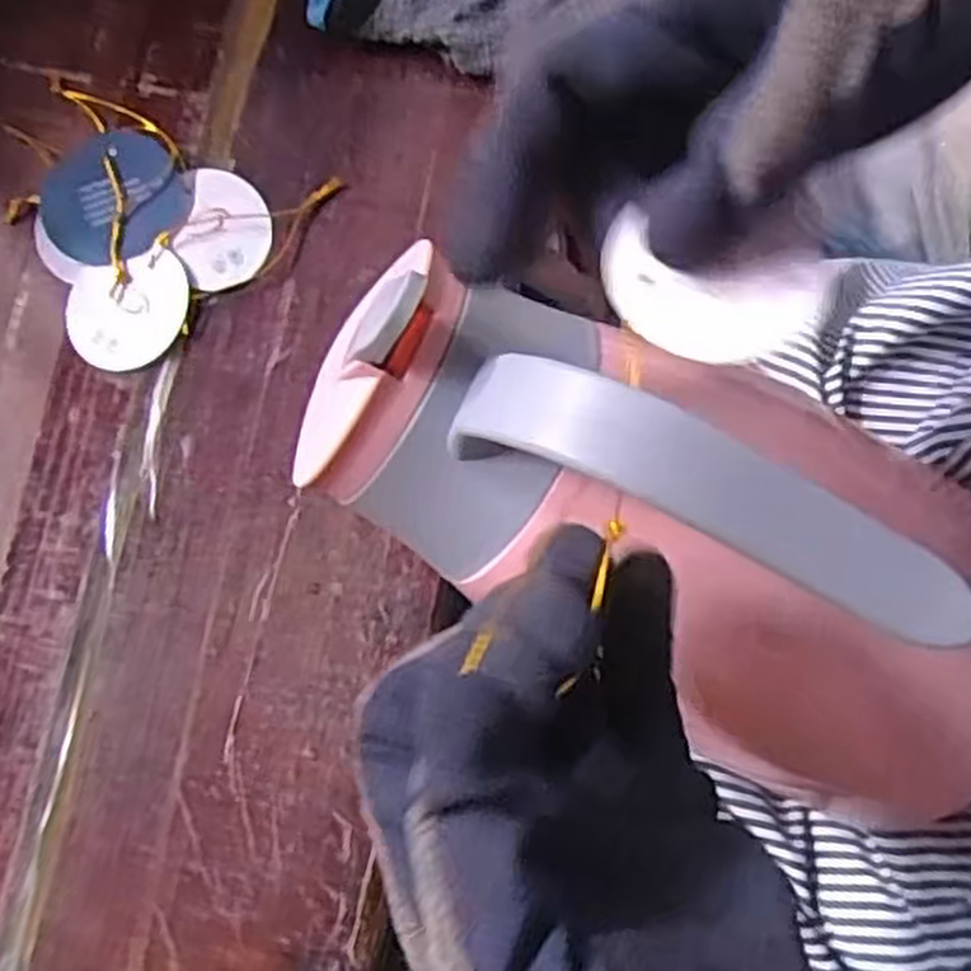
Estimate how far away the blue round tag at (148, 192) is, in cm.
39.9
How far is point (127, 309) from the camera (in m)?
0.387
